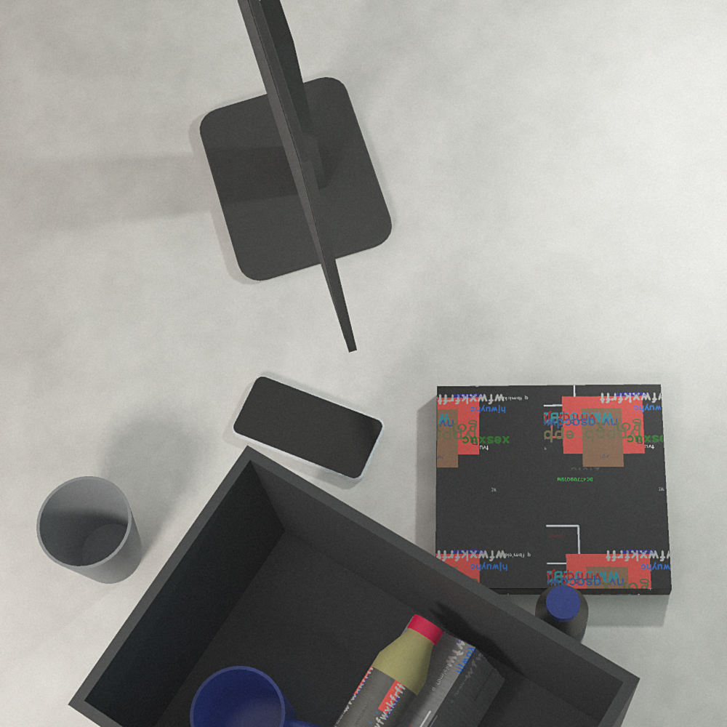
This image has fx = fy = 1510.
measured depth of the monitor at (267, 177): 164 cm.
camera-to-surface at (303, 464) distance: 152 cm.
depth of the box at (553, 488): 147 cm.
